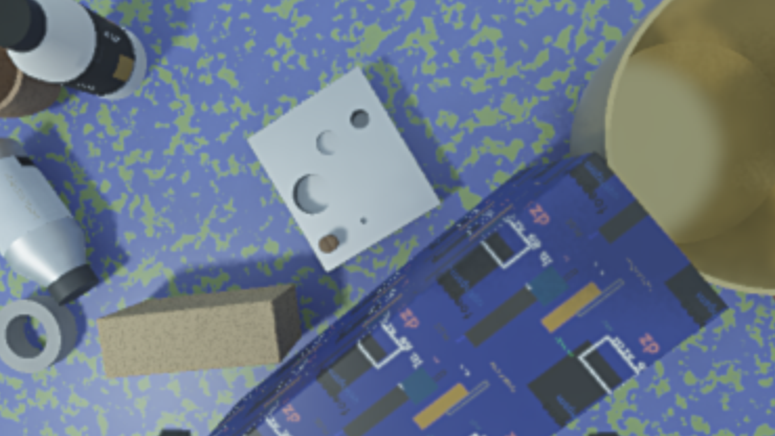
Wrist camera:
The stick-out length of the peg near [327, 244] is 0.01 m.
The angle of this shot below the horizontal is 86 deg.
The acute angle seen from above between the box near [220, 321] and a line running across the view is 7 deg.
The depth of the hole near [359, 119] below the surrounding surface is 0.02 m.
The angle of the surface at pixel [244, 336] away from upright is 90 deg.
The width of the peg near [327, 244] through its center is 0.01 m.
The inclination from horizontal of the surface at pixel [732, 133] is 0 deg.
